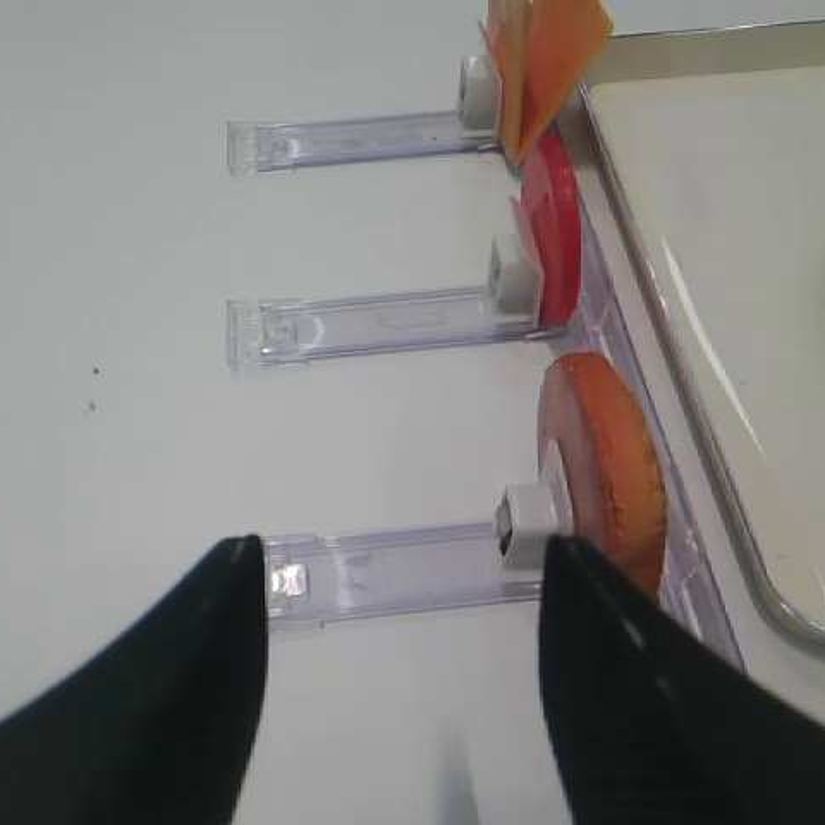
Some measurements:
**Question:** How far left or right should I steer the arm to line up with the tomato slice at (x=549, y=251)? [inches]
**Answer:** Right by 2.6 in

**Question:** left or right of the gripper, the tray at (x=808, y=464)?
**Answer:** Right

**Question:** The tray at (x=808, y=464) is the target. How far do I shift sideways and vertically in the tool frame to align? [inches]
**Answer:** Right by 6.8 in, down by 3.7 in

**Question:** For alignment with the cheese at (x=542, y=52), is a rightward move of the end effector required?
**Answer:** Yes

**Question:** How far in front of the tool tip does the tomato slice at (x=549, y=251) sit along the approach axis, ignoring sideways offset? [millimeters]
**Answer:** About 249 mm

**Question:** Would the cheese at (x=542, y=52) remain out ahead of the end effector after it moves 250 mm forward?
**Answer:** Yes

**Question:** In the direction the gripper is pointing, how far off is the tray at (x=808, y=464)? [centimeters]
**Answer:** About 21.3 cm

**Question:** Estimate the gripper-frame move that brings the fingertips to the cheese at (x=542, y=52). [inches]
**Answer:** Right by 2.9 in, up by 2.6 in, forward by 13.6 in

